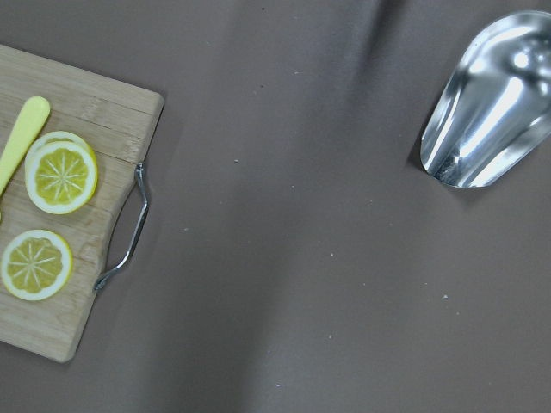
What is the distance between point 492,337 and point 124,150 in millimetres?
353

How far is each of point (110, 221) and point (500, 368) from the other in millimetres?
354

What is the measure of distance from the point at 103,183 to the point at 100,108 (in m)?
0.07

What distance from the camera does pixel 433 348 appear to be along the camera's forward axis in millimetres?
339

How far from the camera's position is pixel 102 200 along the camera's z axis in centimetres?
33.7

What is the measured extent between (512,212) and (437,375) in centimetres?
15.5

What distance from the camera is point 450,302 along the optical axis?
343mm

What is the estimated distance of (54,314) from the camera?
1.085ft

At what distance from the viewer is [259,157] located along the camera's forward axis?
356mm

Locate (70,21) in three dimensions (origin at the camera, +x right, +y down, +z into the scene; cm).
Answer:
(-19.2, -17.1, 36.9)

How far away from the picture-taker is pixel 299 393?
0.34m

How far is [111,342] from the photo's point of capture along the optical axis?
344mm

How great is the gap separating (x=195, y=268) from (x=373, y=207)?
165 millimetres

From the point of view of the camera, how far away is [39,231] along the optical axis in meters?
0.33

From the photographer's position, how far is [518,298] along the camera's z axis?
0.34 meters

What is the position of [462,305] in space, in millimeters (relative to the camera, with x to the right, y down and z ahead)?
(160, 87, 342)

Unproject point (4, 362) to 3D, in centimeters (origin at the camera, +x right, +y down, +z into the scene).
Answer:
(-23.6, 13.7, 34.3)

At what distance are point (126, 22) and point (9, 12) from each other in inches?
4.43
